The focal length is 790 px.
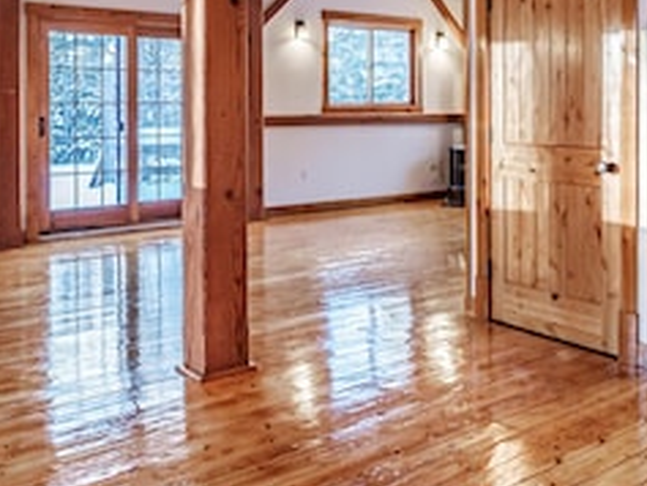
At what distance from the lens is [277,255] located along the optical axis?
7020 mm

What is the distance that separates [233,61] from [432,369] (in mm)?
1771

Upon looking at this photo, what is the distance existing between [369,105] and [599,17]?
20.9 feet

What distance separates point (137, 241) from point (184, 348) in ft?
12.3

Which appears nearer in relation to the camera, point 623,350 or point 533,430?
point 533,430

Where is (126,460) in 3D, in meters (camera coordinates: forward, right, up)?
(3.15, -0.69, -0.76)

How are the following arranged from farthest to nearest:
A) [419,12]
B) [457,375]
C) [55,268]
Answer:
[419,12] > [55,268] > [457,375]

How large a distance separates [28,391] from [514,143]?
2.74 m

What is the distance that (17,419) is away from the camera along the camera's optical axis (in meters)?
3.56

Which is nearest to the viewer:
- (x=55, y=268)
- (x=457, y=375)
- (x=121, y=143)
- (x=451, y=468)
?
(x=451, y=468)

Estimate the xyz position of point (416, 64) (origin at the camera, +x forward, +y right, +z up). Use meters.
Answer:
(10.50, 1.29, 2.45)

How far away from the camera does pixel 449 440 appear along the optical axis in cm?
319

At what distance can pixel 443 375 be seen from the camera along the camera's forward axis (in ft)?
12.8

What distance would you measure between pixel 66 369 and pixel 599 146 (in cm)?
286

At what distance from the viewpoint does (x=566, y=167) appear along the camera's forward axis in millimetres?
4146

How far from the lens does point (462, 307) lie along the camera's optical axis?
5.09 m

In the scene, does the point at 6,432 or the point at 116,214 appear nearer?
the point at 6,432

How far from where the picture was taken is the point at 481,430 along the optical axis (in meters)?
3.27

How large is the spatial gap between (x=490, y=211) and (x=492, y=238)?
0.53ft

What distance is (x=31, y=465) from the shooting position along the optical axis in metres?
3.14

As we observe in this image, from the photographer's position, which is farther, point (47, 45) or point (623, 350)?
point (47, 45)

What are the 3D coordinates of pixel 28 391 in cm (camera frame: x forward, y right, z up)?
(386, -129, -63)

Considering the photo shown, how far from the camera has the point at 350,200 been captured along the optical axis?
32.8 feet
